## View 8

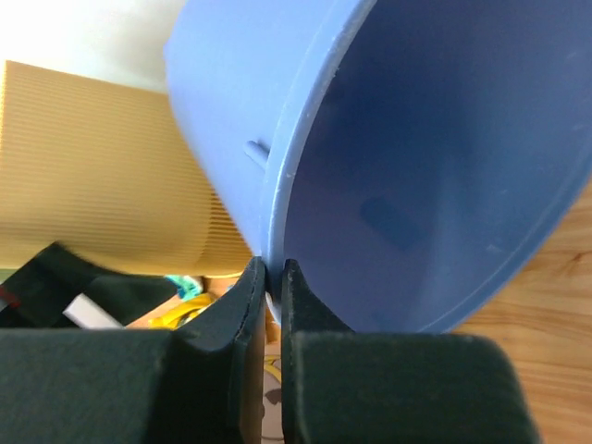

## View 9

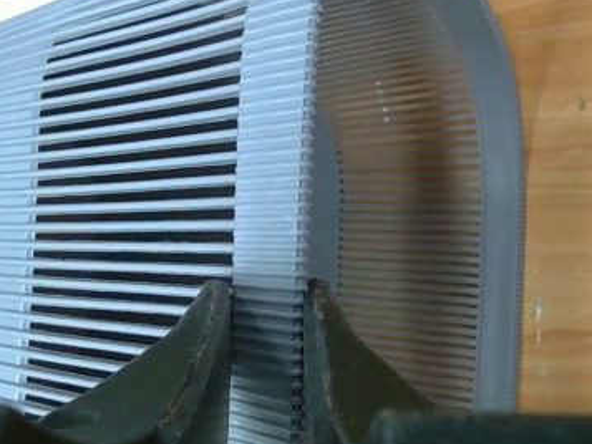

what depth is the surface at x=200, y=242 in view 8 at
Roughly 41.9 cm.
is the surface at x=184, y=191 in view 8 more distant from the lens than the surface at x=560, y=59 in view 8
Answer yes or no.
Yes.
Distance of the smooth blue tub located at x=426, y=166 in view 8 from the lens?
Roughly 22.3 cm.
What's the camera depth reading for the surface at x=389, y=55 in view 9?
Roughly 24.6 cm.
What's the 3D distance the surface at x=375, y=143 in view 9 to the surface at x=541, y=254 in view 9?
Roughly 11.9 cm.
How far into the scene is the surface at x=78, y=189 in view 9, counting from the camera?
Roughly 18.0 cm.
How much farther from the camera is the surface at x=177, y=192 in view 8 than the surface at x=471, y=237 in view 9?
13.0 cm.
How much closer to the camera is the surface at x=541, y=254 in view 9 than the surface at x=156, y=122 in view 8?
6.3 cm.
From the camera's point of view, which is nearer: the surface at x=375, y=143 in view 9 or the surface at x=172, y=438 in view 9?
The surface at x=172, y=438 in view 9.
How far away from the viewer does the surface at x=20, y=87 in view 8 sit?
Roughly 33.0 cm.
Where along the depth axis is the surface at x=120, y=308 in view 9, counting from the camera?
Roughly 16.6 cm.
